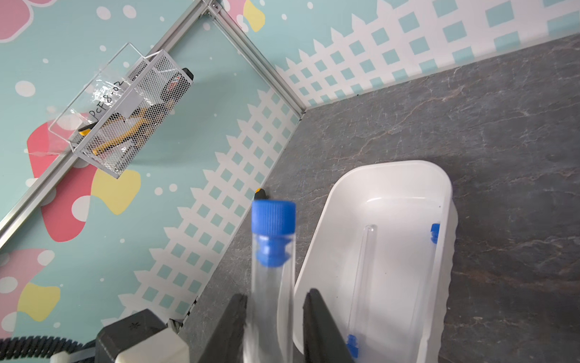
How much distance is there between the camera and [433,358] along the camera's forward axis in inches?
9.16

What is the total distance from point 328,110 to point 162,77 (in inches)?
17.12

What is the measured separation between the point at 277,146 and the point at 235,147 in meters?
0.159

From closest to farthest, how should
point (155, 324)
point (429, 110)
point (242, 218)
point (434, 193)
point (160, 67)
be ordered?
point (155, 324)
point (434, 193)
point (429, 110)
point (160, 67)
point (242, 218)

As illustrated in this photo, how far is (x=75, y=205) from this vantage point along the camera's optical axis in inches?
20.20

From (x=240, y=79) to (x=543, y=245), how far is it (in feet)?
2.374

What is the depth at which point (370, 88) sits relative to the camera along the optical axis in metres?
0.647

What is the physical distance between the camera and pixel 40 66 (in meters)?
0.466

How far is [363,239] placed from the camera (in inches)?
14.76

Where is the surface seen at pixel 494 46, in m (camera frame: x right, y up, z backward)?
(0.351, 0.218, -0.437)

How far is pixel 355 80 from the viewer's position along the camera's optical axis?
652 mm

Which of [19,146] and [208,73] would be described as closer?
[19,146]

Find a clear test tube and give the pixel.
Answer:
(269,282)

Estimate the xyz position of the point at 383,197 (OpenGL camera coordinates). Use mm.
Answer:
(144, -23, -388)

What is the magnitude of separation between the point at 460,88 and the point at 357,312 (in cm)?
37.5

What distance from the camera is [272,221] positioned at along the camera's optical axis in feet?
0.236

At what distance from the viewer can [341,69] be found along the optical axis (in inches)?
25.35

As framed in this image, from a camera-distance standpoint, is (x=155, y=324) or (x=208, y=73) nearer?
(x=155, y=324)
